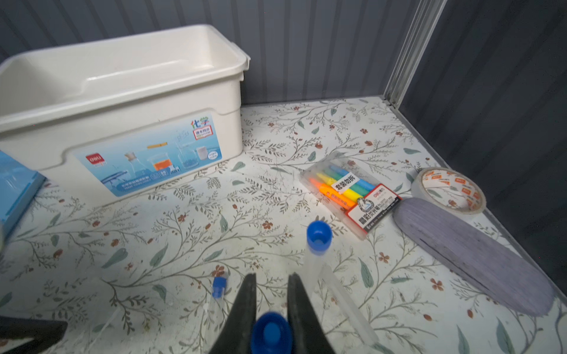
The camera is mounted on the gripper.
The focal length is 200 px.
Prompt: Which of the spot at x=167, y=14 or the spot at x=463, y=208 is the shorter distance from the camera?
Response: The spot at x=463, y=208.

Prompt: If you stretched a string from the spot at x=316, y=136 straight to the spot at x=489, y=221, how long would it be?
Response: About 30.8 centimetres.

Prompt: Checking: how far is the spot at x=464, y=38 from my camera right now?
Response: About 38.4 centimetres.

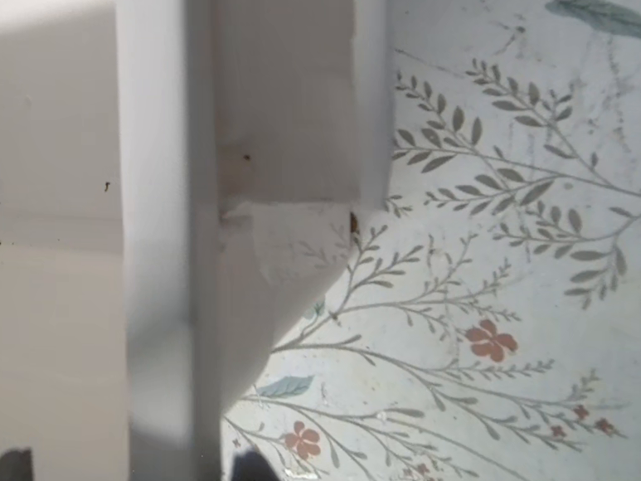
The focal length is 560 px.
Prompt: Which of the spot at x=13, y=0 or the spot at x=505, y=342 is the shorter distance from the camera?
Response: The spot at x=505, y=342.

Prompt: If you stretched a string from the spot at x=13, y=0 straight to the spot at x=505, y=342, how long would it be?
Response: About 30.8 centimetres.

Prompt: Checking: how far is the spot at x=473, y=463 from my camera right now?
Response: About 25.2 centimetres.

